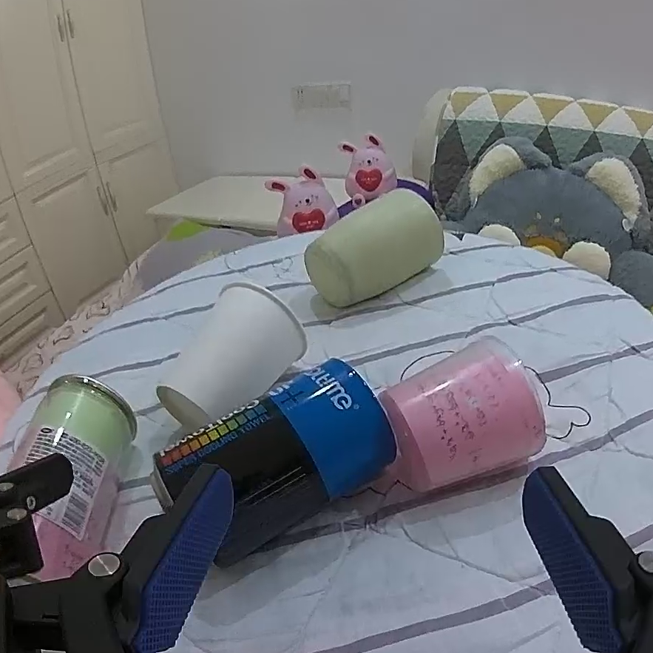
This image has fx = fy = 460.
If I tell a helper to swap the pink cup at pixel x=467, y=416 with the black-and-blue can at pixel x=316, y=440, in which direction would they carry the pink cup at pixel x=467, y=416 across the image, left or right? left
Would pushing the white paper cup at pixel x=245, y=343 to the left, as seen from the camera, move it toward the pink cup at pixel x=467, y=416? no
